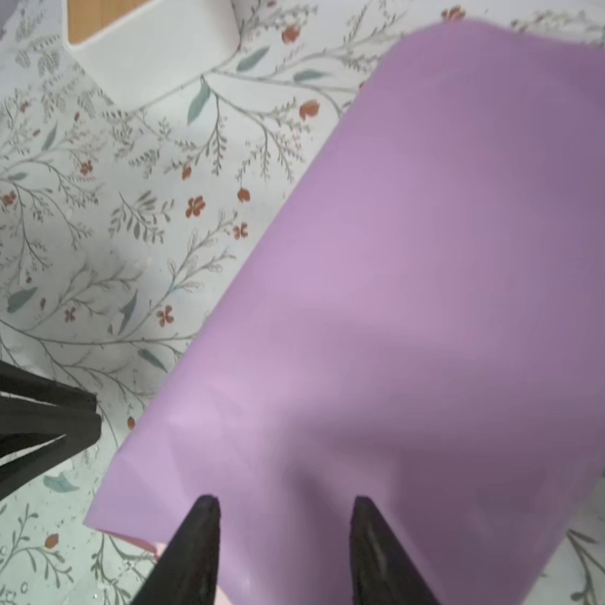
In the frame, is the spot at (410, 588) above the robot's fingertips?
no
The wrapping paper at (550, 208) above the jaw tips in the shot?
yes
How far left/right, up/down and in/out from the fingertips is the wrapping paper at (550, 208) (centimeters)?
right: 8.7 centimeters; up: 6.4 centimeters; forward: 5.9 centimeters
